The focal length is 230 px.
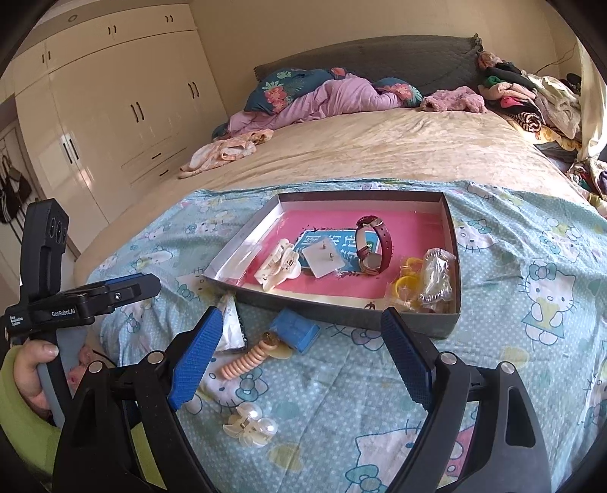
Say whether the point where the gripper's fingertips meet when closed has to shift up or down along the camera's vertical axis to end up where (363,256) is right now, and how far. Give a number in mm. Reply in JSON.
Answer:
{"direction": "up", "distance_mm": 28}

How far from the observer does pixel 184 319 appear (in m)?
0.291

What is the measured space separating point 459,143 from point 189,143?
2.560 m

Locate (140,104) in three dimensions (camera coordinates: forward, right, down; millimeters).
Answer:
(1560, -1596, -1439)

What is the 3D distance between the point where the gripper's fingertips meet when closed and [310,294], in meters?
0.143

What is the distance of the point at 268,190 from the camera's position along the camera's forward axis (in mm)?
554

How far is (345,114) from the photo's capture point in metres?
1.292

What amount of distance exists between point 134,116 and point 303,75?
5.442 ft

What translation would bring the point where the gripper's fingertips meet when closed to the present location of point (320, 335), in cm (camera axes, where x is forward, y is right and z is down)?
(9.7, 1.9, 5.2)

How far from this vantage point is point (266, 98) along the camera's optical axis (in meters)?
1.216

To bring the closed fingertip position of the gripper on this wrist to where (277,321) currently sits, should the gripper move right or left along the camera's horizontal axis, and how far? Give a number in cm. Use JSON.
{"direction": "left", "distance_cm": 2.6}

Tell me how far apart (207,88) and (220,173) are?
7.604 ft

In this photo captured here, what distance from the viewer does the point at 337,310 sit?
8.19 inches

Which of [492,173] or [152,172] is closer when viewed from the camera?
[492,173]

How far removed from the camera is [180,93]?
1908 millimetres

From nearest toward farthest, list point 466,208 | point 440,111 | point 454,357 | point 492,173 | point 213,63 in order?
point 454,357 < point 466,208 < point 492,173 < point 440,111 < point 213,63

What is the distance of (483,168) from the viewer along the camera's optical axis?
0.416 m

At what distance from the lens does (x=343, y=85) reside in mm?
1180

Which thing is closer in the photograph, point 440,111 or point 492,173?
point 492,173

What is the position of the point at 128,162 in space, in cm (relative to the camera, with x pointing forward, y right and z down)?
(164.3, -163.5, -82.1)

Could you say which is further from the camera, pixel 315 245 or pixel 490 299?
pixel 315 245

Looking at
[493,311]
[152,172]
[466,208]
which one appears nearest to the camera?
[493,311]

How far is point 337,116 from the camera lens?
124.0cm

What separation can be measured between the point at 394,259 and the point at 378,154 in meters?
0.423

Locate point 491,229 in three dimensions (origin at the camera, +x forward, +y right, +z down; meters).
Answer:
(0.261, 0.285, -0.030)

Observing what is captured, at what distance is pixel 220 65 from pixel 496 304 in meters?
3.240

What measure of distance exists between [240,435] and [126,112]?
100.43 inches
